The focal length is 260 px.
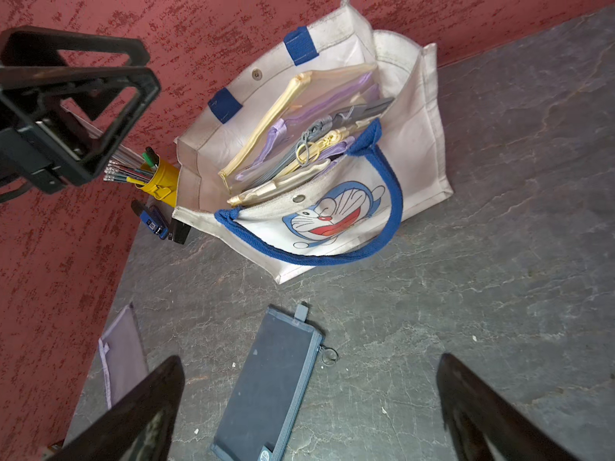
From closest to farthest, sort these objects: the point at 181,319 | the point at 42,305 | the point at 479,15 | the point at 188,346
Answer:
the point at 479,15, the point at 188,346, the point at 181,319, the point at 42,305

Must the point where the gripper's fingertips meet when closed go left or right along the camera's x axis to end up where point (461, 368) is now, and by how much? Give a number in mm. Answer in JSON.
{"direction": "right", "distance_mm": 50}

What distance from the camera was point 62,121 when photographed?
0.532 feet

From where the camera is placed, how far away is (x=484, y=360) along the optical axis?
305 millimetres

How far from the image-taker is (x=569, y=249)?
1.002 feet

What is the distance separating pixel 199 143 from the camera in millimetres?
381

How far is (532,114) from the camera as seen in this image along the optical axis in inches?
14.80

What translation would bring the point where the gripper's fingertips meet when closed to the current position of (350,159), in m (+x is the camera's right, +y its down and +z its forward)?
(0.040, -0.109, 0.138)

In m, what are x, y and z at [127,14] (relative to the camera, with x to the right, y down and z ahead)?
(-0.325, -0.363, 0.456)

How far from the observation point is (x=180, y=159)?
34.4 centimetres

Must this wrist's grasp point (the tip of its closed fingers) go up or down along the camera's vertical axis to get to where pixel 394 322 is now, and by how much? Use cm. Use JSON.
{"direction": "down", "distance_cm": 7.0}

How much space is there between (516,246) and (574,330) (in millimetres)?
97

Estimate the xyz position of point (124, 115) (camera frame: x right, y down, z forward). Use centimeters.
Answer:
(-13.0, -7.6, 18.1)

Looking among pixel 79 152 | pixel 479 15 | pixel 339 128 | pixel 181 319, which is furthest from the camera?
pixel 181 319

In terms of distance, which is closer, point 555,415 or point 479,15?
point 555,415

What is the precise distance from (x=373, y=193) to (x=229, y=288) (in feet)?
1.170

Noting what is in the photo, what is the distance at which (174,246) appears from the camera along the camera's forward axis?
0.667m

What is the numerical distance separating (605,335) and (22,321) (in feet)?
3.355

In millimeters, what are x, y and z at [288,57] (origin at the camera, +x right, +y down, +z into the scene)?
(-27, -223, 354)

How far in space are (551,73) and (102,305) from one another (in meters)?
1.096

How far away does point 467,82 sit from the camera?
1.452 feet

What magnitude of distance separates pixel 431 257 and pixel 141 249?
74.5cm

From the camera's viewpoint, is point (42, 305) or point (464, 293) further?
point (42, 305)

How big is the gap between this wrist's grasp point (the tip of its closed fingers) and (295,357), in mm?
342

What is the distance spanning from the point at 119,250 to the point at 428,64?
90.8cm

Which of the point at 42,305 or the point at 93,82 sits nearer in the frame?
the point at 93,82

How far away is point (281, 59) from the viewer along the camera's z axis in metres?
0.358
